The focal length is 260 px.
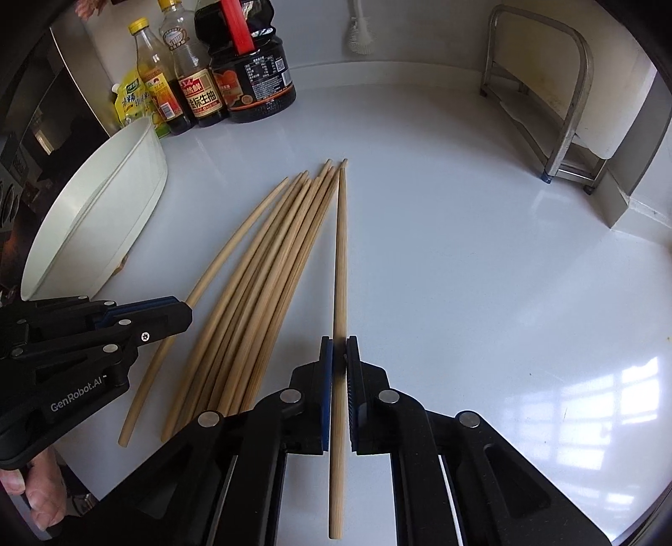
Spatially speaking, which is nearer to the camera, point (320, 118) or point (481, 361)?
point (481, 361)

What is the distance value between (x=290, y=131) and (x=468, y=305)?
0.257m

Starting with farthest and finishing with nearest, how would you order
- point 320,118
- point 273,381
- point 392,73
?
1. point 392,73
2. point 320,118
3. point 273,381

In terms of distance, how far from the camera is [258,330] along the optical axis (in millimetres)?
147

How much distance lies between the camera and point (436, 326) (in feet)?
0.458

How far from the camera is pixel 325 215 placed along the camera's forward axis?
18.9 centimetres

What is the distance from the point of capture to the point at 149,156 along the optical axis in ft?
0.656

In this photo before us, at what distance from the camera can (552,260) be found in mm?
146

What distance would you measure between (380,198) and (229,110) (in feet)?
0.889

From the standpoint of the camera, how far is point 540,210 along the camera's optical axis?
0.553 feet

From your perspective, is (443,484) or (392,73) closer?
(443,484)

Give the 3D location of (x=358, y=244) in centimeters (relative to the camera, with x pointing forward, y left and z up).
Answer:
(17.4, -1.5, 1.9)

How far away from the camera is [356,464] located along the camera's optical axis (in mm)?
109

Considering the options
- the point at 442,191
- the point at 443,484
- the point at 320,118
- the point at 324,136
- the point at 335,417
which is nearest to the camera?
the point at 443,484

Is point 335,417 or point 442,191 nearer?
point 335,417

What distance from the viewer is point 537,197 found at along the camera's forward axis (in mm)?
176

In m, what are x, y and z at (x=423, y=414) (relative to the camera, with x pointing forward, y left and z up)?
(0.065, -0.026, -0.041)

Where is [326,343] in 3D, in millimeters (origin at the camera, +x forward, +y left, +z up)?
(115, 4, -32)

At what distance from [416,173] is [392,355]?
150 mm

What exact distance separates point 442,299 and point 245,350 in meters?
0.121

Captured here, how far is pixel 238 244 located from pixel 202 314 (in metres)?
0.060

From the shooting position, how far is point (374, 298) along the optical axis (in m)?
0.153

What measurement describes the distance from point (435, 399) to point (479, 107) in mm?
359
